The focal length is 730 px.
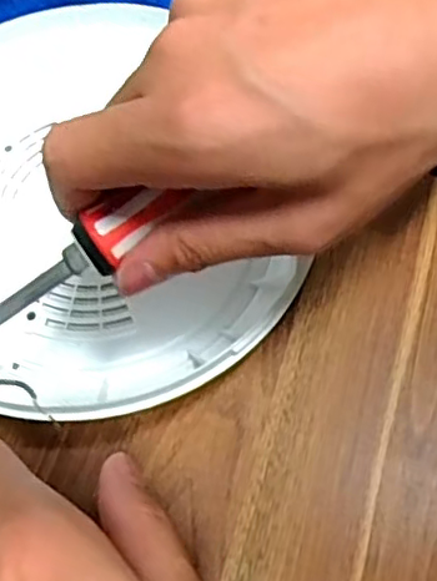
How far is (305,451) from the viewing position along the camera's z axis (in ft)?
0.981

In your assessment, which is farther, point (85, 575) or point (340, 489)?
point (340, 489)

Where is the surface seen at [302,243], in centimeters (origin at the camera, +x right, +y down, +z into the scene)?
(2.5, -1.4, 21.6)

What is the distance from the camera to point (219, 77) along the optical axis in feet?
0.621

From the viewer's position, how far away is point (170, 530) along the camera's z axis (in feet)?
0.696

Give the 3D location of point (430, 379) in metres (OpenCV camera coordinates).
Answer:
(0.088, 0.037, 0.310)

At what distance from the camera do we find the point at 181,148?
19.1cm

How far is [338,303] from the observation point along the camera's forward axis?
32.6 cm

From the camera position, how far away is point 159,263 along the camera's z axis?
9.17 inches

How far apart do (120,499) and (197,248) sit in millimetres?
78

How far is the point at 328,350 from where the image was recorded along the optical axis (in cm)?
31.6

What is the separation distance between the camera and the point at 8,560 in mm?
164

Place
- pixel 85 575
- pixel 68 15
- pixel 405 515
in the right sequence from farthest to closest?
pixel 68 15
pixel 405 515
pixel 85 575

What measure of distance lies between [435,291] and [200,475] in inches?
5.13

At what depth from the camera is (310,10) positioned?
0.638ft

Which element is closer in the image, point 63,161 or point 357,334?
point 63,161

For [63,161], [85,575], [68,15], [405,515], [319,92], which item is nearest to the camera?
[85,575]

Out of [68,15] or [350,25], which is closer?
[350,25]

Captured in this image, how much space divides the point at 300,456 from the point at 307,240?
11.6cm

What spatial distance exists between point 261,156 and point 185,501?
15.7 cm

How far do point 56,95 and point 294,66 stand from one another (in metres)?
0.200

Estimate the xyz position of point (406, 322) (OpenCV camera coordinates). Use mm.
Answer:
(82, 13, 321)

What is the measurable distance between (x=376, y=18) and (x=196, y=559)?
20.4 centimetres
